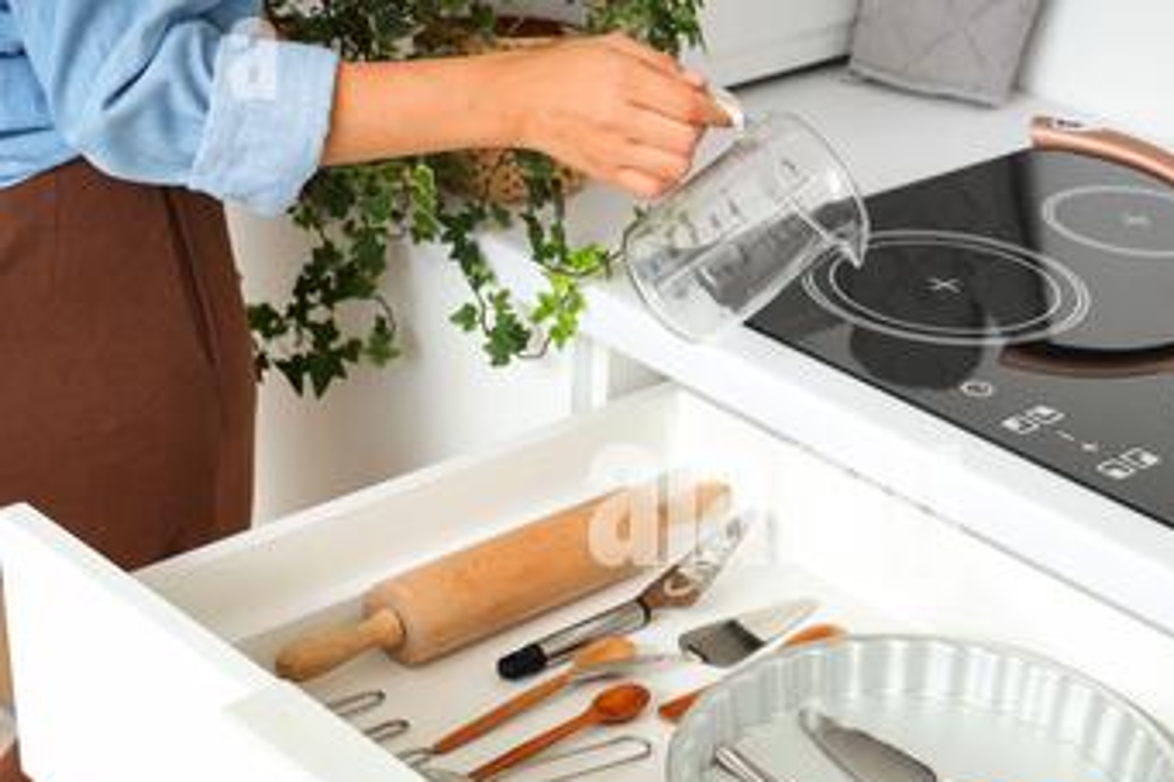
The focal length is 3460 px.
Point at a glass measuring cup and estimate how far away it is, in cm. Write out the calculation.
Location: (745, 229)
Edges: (645, 301), (841, 163)
Span in pixels = sqrt((841 - 645)^2 + (301 - 163)^2) = 240 px
Actual span: about 13.0 cm
Distance = focal length * actual span / span in pixels = 3460 * 13.0 / 240 = 187.4 cm
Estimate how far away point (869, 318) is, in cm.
195.0
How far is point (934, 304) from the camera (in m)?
1.980
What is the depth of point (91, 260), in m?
1.893
